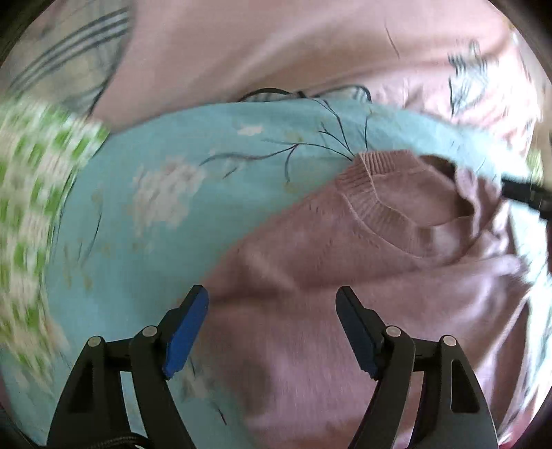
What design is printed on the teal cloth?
Dark branches and pale blossoms

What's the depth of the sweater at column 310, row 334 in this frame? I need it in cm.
Close to 13 cm.

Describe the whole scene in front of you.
A mauve-brown garment with a ribbed cuff lies crumpled on a teal cloth that has a printed design of dark branches and pale blossoms. Other fabrics surround it, including a plain pinkish one and a striped one at the back and a green and white patterned one on the left. Two dark gripper fingers reach in from the bottom edge.

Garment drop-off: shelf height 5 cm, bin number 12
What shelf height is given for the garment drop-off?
The shelf height given is 5 cm.

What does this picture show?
It shows a mauve-brown piece of clothing lying on a teal printed cloth, with your dark gripper fingers in the foreground.

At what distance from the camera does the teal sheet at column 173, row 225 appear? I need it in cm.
17 cm.

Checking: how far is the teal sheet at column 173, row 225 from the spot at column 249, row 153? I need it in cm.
It's about 9 cm.

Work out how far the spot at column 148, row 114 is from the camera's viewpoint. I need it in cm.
Its depth is about 20 cm.

